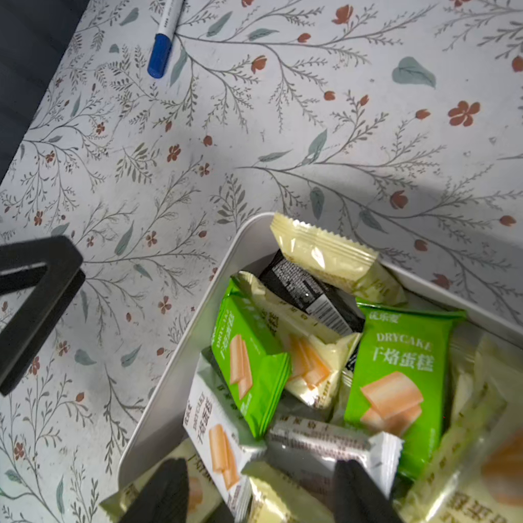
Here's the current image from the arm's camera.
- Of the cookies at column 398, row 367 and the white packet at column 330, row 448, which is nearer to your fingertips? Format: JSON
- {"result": "white packet"}
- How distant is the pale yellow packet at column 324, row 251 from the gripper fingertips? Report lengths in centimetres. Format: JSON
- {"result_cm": 9.0}
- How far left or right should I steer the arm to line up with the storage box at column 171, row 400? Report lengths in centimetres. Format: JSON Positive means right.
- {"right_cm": -6.1}
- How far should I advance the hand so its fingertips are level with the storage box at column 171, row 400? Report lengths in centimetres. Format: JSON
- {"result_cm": 10.3}
